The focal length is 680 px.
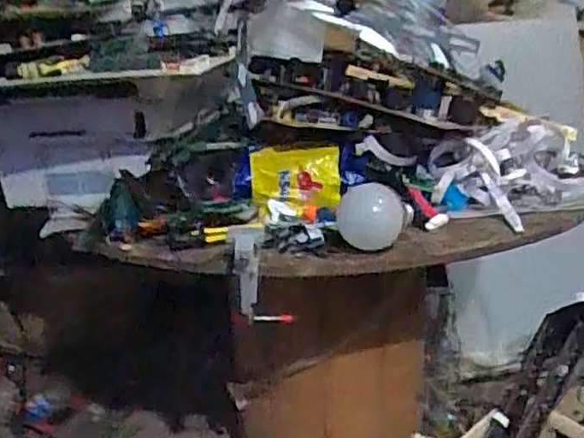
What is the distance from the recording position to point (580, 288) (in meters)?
1.285

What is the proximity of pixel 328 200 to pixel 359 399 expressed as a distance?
313mm

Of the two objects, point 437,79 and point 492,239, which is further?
point 437,79

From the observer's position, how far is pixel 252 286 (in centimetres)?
63.6

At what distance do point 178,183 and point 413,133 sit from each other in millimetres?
269

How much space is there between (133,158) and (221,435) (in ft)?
1.894

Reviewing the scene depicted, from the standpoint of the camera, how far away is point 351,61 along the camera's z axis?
95.3cm

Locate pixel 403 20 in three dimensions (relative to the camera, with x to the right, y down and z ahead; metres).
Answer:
(0.149, -0.264, 0.900)

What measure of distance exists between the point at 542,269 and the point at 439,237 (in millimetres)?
697

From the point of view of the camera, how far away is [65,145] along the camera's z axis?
0.826 metres

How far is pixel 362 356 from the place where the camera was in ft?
2.950

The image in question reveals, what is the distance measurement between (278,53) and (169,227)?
0.411m

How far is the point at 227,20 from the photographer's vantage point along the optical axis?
0.796m

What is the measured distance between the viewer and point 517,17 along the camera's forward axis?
5.427 ft

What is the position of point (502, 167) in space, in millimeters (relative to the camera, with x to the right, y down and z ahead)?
(243, -60, 775)

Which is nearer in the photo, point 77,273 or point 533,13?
point 77,273

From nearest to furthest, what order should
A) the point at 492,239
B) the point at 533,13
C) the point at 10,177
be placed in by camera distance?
the point at 492,239, the point at 10,177, the point at 533,13

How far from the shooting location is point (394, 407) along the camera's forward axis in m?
0.905

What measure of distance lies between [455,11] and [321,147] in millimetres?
1082

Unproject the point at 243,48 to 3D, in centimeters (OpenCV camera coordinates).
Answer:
(-5.8, -20.5, 81.4)

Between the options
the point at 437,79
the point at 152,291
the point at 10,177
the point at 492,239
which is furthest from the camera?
the point at 152,291

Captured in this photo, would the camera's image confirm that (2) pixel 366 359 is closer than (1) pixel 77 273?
Yes

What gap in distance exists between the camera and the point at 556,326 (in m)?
1.225
